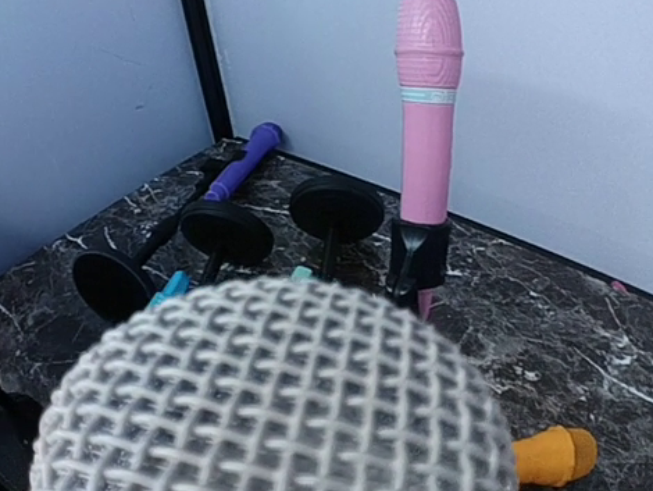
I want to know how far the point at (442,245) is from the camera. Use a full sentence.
Seen from the camera, the point at (442,245) lies at a depth of 31.6 centimetres.
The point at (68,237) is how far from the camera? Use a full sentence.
As far as I can tell, the point at (68,237) is 66.6 centimetres from the camera.
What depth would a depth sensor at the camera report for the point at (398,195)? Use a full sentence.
Along the camera's viewing axis, the point at (398,195) is 68.7 centimetres out.
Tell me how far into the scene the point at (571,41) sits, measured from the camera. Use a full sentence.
The range from the camera to the point at (571,41) is 41.5 centimetres.
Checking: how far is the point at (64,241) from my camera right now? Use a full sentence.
The distance between the camera and the point at (64,241) comes out to 65.9 centimetres.
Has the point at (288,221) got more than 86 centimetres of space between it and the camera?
No
